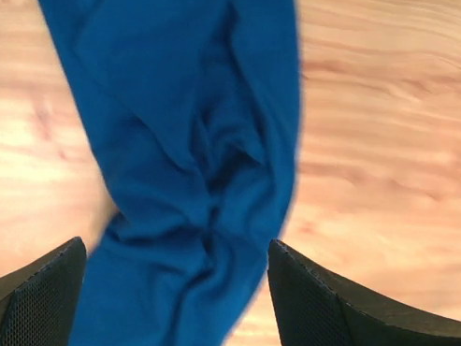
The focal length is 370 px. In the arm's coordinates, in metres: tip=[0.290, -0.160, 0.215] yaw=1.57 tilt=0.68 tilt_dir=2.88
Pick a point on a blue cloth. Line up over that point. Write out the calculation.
Blue cloth: pixel (181, 62)
Spot straight below the gripper: (137, 186)
Error right in the image ≈ 0.040 m
Error up in the image ≈ 0.102 m
Image right, in the arm's axes = (cos(yaw), sin(yaw)) = (cos(1.57), sin(1.57)) = (0.001, 1.000)
Image up, in the arm's axes = (-sin(yaw), cos(yaw)) = (-1.000, 0.001)
Move = error right * image right + error up * image up = 0.040 * (0.001, 1.000) + 0.102 * (-1.000, 0.001) = (-0.102, 0.040) m
Goal = tip + move = (0.290, -0.160) + (-0.102, 0.040) = (0.188, -0.120) m
Distance to move = sqrt((-0.102)^2 + 0.040^2) = 0.110 m
Lined up before the move (within 0.02 m)? 0.110 >= 0.02, so no
